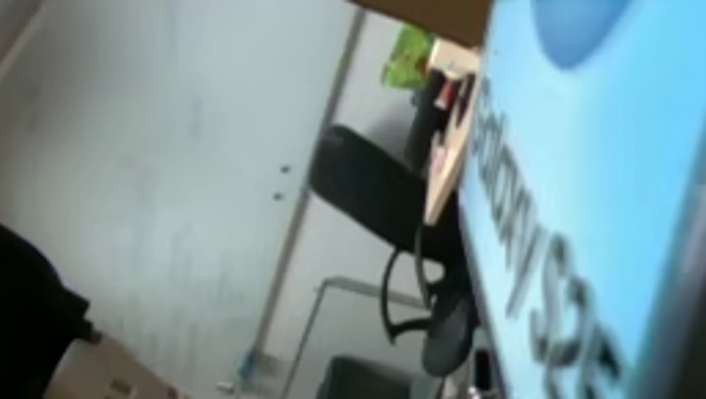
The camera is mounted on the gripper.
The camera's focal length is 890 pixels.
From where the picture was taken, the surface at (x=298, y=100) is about 9.4 feet away.
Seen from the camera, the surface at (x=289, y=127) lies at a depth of 9.6 feet.
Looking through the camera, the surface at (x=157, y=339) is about 11.4 feet away.
